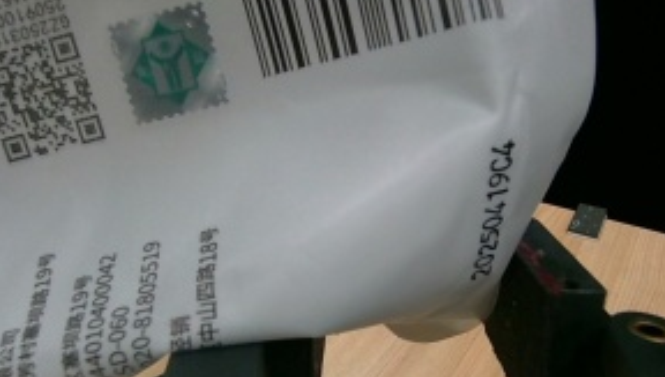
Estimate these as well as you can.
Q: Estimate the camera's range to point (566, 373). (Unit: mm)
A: 69 mm
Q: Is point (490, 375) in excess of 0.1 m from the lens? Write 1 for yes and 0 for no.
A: 1
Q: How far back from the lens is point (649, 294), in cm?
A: 28.4 cm
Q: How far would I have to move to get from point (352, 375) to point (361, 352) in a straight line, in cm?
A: 1.6 cm
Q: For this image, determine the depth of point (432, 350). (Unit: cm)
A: 25.3 cm
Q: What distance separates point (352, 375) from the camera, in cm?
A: 23.9 cm
